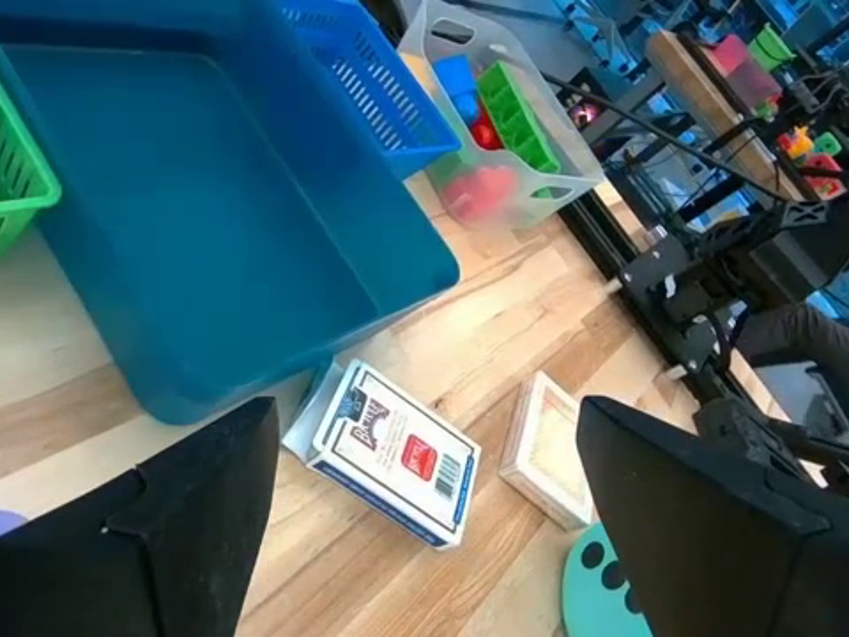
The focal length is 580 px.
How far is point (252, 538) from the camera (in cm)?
8.9
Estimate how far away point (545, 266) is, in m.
0.54
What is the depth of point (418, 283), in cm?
36.2
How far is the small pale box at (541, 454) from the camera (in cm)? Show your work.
True size ≈ 9.4 cm
Opposite edges: (532, 378), (550, 516)
Size in pixels = √((550 − 532)² + (516 − 378)²) = 139 px
Distance from the camera = focal length × true size / size in pixels = 580 × 9.4 / 139 = 39.2 cm
